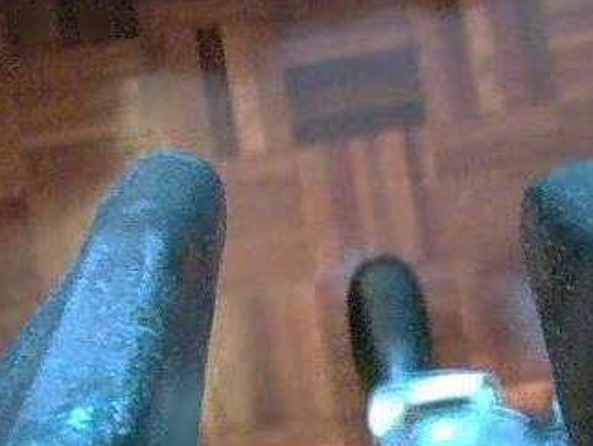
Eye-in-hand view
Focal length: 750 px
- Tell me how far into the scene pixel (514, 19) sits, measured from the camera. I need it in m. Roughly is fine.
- 0.70 meters
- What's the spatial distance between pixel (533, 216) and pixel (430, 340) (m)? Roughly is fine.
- 0.58 meters
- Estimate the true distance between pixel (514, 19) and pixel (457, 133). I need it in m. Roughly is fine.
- 0.12 meters
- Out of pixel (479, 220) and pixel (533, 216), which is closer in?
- pixel (533, 216)
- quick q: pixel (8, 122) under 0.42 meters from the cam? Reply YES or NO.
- NO
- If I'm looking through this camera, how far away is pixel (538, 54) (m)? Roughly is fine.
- 0.70 meters
